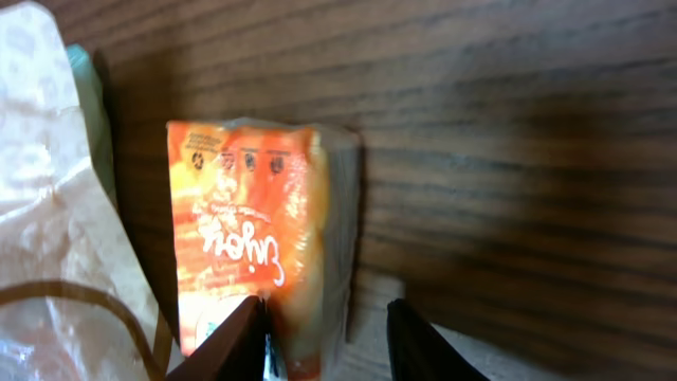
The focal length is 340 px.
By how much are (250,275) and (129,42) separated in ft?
0.341

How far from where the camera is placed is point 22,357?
0.107 meters

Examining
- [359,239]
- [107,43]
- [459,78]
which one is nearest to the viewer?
[459,78]

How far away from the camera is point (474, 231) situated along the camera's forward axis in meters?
0.088

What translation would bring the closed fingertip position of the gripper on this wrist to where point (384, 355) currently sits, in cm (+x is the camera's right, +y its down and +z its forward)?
(1.6, 1.7, 1.2)

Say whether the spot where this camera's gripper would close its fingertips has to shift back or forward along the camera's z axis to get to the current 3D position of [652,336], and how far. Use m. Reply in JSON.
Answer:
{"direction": "back", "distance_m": 0.019}

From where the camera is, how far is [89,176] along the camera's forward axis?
0.303ft

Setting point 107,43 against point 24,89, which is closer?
point 24,89

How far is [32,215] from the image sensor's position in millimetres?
92

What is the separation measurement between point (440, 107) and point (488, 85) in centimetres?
1.2

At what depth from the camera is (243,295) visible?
0.305 ft

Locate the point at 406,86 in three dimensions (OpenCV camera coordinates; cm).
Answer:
(1.8, -2.7, 8.9)

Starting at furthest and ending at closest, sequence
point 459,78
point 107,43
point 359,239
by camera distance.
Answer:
point 107,43 > point 359,239 > point 459,78

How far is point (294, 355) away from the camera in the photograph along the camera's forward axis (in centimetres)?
8.8

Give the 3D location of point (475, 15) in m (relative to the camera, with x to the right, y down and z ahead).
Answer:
(0.032, -0.040, 0.079)

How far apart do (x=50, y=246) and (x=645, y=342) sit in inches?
6.11

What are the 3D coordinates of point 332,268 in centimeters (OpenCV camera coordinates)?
(-0.1, 2.0, 8.9)

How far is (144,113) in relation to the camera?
13.3cm

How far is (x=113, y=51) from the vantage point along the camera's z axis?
0.440ft

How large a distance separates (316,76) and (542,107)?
58 millimetres

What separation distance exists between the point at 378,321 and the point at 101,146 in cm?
12.3

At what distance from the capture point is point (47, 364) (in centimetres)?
11.1

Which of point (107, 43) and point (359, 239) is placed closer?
point (359, 239)

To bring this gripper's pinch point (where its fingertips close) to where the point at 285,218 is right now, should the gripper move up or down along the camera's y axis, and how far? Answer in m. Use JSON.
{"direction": "up", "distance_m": 0.028}

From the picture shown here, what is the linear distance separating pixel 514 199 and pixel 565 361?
0.140 feet

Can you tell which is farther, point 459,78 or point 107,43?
point 107,43

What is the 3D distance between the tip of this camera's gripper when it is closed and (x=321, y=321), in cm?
0.9
